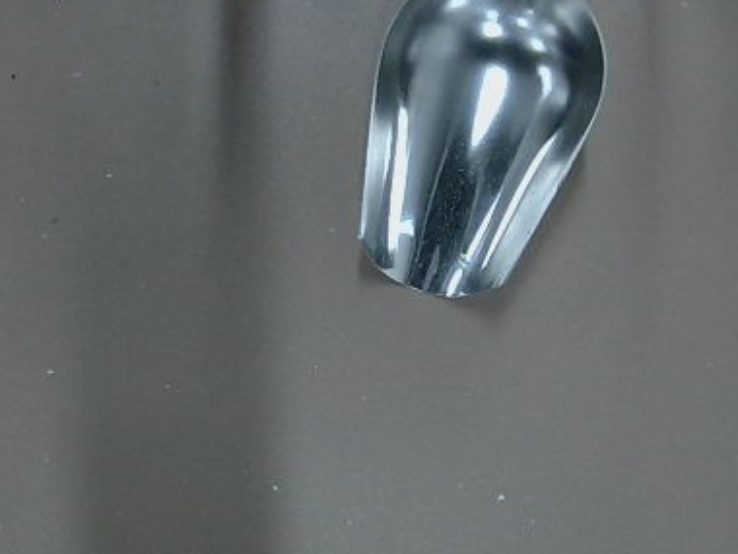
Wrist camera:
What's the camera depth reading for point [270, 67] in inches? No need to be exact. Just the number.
16
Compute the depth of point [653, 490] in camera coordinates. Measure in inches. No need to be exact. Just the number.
16
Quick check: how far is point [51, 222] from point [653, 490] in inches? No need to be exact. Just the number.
12
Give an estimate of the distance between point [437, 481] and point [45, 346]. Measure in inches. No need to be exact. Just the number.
7
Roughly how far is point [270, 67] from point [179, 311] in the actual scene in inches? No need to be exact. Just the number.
5
